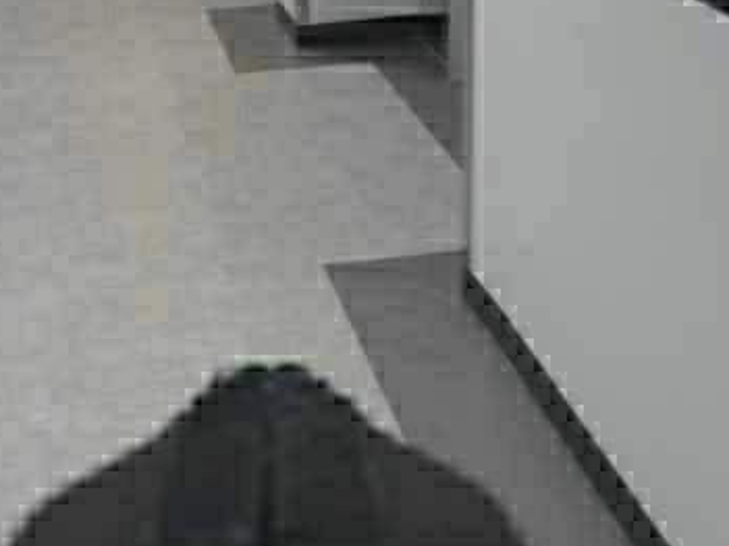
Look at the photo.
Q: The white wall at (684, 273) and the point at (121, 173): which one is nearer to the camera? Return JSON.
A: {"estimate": "white wall at (684, 273)"}
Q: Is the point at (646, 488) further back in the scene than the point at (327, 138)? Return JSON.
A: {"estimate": false}
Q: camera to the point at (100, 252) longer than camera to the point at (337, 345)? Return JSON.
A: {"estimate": true}
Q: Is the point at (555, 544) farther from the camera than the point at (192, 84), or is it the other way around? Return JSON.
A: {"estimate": "point at (192, 84)"}
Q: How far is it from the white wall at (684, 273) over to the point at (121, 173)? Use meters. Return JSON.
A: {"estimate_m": 2.24}
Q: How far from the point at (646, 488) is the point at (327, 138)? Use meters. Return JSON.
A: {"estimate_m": 2.17}
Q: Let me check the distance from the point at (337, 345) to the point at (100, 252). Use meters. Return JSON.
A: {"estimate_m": 0.78}
